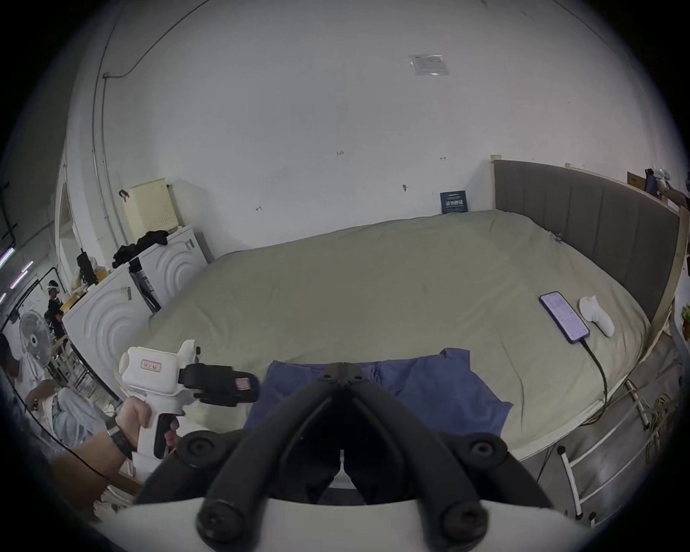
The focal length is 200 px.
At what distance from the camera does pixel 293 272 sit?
0.825m

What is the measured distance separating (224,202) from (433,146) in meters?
1.480

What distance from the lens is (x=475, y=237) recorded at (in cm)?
70.8

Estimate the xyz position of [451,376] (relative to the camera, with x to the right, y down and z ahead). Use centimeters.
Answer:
(16.2, 15.1, 25.9)

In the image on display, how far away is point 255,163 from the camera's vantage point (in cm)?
114.2

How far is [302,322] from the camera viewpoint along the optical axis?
52.9cm

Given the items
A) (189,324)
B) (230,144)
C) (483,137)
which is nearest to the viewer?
(189,324)

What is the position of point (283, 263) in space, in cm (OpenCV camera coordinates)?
(-29.6, -6.4, 94.9)

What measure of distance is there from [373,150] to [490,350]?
1.151 meters

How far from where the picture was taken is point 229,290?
2.701ft

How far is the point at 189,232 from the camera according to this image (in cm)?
125.8

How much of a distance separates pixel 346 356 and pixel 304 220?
3.567ft

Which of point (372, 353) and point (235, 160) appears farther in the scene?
point (235, 160)

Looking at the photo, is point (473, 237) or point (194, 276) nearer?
point (473, 237)

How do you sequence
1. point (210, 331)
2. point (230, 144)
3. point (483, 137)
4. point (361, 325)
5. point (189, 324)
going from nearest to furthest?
point (361, 325) < point (210, 331) < point (189, 324) < point (483, 137) < point (230, 144)

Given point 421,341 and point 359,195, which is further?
point 359,195

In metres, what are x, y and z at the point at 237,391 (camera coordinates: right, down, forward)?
(-0.159, 0.169, 0.244)

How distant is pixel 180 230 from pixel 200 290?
65.9 cm

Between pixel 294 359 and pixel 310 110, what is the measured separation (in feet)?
4.252

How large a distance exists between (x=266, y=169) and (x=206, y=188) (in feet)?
1.848

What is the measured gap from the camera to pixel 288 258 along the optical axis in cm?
99.5

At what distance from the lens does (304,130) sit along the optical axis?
1018 mm

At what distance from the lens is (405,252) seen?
0.752 m
